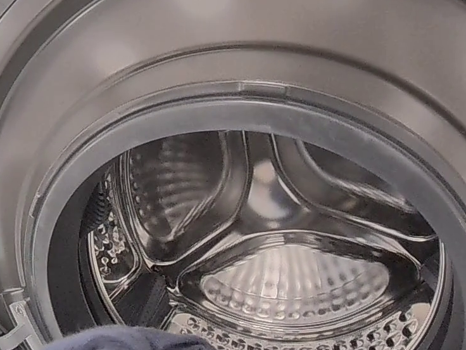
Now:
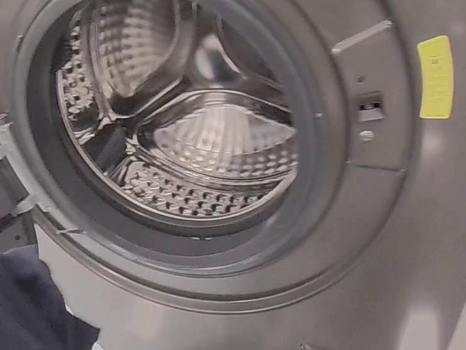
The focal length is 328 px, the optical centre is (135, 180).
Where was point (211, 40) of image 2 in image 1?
[265, 170]
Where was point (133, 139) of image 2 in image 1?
[175, 288]
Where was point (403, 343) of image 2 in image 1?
out of view
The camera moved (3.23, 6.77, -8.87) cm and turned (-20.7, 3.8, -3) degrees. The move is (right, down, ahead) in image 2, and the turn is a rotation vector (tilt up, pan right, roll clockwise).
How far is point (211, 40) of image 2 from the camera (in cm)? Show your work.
Same point in image 1: (265, 170)
Lens distortion: too large to triangulate
Depth ≈ 48.7 cm
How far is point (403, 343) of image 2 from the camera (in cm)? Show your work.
Same point in image 1: out of view, so can't triangulate
Depth ≈ 28.1 cm
